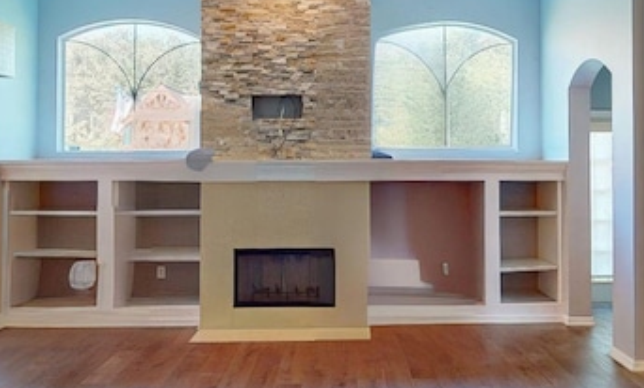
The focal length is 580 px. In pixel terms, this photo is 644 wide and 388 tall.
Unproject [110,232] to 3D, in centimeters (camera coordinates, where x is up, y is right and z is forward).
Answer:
(-32, -182, 499)

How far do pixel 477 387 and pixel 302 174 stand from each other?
82.8 inches

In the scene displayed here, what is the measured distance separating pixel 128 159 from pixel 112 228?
900 millimetres

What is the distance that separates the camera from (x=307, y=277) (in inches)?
200

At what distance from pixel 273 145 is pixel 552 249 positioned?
2706 millimetres

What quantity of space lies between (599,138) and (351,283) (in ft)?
9.57

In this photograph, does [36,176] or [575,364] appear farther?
[36,176]

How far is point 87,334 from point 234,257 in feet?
4.45

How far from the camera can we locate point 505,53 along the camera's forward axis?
594cm

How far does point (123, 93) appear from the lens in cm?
579

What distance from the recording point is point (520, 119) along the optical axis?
5887 millimetres

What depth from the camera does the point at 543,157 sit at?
19.1ft

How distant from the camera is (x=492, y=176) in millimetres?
5079

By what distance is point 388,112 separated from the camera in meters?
5.92

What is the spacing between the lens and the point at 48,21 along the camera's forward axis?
5620 mm

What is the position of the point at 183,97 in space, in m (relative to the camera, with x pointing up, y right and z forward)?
(0.99, -1.41, 5.79)

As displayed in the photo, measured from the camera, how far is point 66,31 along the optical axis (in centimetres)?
564

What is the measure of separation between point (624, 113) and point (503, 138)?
1964 mm

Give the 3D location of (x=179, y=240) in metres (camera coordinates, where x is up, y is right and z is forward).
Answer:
(-0.43, -1.37, 5.60)

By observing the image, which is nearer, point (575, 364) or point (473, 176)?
point (575, 364)
